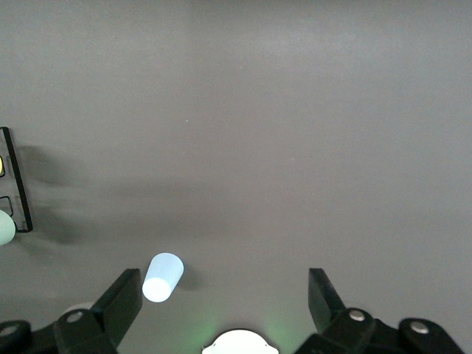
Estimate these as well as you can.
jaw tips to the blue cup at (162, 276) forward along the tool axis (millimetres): 384
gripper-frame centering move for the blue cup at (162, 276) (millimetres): left by 135 / down by 181
